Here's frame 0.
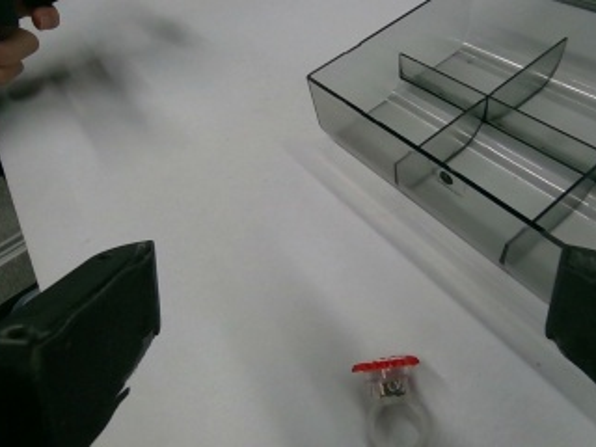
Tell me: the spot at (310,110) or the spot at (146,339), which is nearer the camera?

the spot at (146,339)

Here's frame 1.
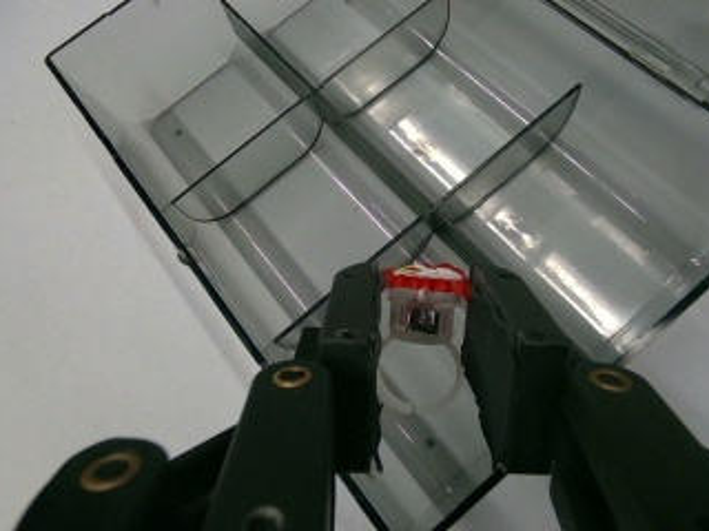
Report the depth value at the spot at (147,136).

7.8 inches

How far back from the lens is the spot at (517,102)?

6.6 inches

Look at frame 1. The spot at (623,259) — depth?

5.7 inches

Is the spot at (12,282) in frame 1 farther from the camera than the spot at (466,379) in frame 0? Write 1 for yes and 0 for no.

1

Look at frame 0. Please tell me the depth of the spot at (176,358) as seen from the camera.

7.0 inches

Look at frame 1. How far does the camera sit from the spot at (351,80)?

6.5 inches

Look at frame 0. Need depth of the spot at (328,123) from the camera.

8.5 inches

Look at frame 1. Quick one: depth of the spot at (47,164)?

8.1 inches

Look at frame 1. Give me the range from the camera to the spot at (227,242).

6.9 inches

